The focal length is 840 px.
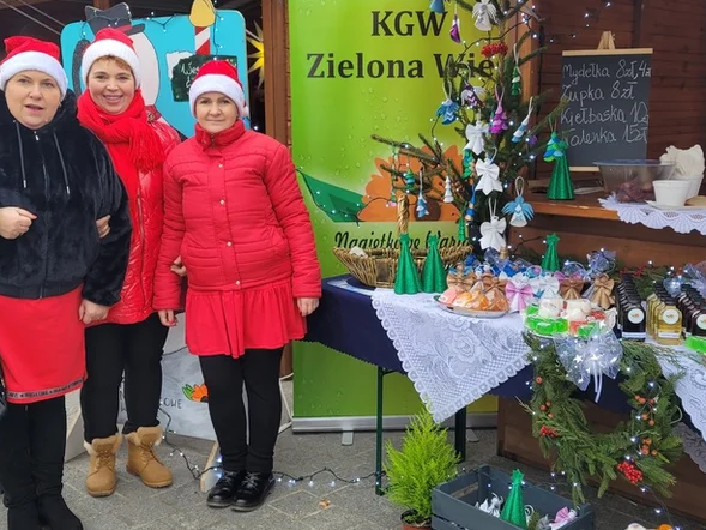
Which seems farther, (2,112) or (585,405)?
(585,405)

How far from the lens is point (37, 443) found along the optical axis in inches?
124

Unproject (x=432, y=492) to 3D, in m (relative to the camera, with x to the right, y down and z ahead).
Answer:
(0.28, 0.80, 2.96)

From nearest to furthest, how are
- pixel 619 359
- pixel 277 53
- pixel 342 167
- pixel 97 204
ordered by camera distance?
pixel 619 359, pixel 97 204, pixel 342 167, pixel 277 53

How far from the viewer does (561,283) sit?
9.85ft

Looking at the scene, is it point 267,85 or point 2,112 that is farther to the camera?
point 267,85

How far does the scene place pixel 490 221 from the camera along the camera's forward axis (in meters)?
3.39

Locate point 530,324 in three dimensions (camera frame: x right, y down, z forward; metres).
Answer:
(0.58, 0.20, 2.77)

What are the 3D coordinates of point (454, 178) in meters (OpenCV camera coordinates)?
(0.42, -0.36, 3.50)

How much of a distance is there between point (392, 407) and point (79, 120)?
2.06m

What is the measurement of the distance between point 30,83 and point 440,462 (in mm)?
1954

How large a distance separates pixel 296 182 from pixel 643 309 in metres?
1.42

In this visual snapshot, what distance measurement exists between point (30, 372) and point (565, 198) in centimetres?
215

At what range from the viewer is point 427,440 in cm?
307

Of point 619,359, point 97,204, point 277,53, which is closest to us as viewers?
point 619,359

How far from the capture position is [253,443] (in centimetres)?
353

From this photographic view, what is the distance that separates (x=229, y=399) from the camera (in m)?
3.44

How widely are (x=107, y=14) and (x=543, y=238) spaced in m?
2.22

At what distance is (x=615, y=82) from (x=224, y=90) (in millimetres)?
1664

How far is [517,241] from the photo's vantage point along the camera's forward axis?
3.64 meters

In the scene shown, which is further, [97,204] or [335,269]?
[335,269]

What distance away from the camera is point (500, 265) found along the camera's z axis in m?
3.34

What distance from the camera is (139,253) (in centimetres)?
341
